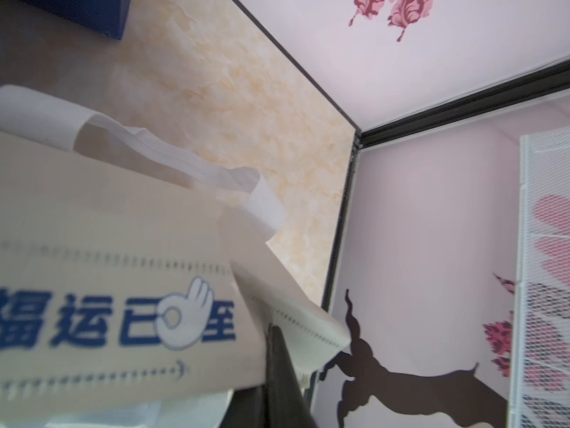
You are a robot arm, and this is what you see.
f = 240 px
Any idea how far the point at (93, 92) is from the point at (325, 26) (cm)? roughly 40.9 centimetres
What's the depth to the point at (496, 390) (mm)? roughly 364 millimetres
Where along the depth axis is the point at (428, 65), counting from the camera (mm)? roughly 477 millimetres
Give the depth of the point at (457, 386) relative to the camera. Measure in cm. roughly 39.2 centimetres
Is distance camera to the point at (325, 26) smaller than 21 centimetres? no
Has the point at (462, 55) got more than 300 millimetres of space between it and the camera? yes
